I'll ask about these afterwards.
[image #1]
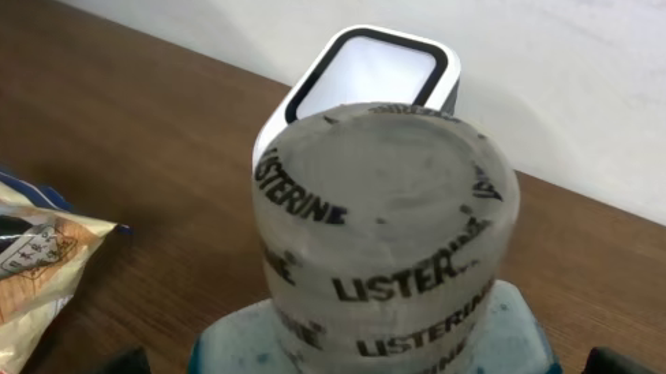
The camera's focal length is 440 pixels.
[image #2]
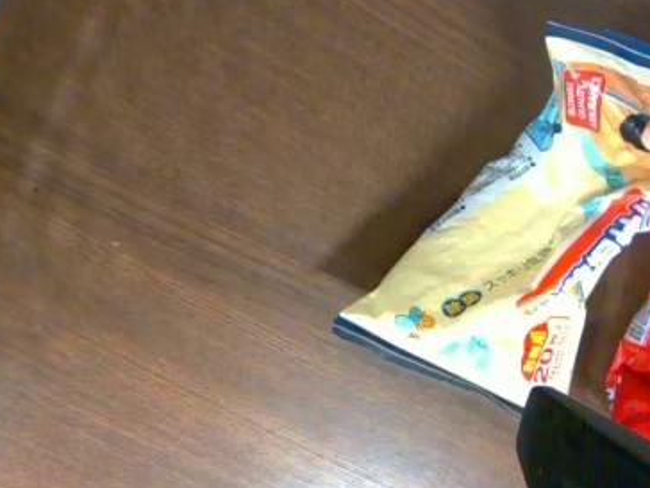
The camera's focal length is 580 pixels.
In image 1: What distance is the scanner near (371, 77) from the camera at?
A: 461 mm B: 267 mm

B: 267 mm

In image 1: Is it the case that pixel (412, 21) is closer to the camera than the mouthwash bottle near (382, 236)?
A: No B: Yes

A: No

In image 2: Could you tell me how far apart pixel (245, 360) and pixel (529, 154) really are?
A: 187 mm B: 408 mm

A: 187 mm

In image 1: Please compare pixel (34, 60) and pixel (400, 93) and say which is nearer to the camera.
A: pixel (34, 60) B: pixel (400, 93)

B: pixel (400, 93)

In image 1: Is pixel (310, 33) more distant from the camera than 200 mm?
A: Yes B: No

A: Yes

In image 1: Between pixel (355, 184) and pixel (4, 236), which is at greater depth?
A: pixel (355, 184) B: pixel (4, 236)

B: pixel (4, 236)

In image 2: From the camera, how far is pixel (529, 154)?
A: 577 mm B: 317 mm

B: 317 mm

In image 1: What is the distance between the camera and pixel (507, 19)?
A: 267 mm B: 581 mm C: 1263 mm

A: 267 mm

